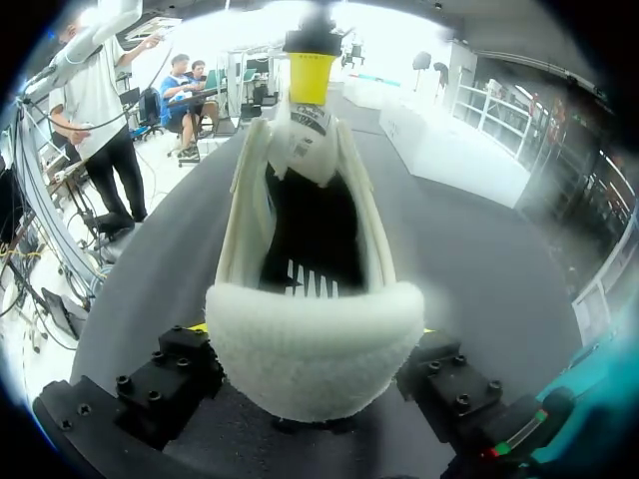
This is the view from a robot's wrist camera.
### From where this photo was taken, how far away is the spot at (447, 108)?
The depth is 314.0 cm.

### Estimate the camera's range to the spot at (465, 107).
The spot at (465, 107) sits about 296.7 cm away.

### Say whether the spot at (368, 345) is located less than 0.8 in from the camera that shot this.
no

